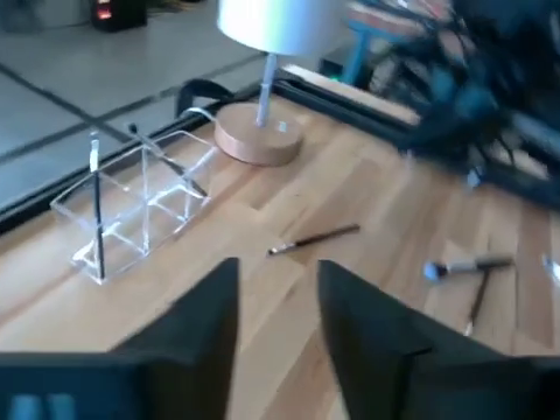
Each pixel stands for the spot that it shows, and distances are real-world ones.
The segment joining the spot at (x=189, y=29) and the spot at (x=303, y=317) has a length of 150.4 inches.
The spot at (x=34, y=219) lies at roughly 15.8 inches from the camera.
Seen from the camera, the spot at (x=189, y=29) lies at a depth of 141.8 inches.
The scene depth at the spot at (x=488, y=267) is 19.8 inches.
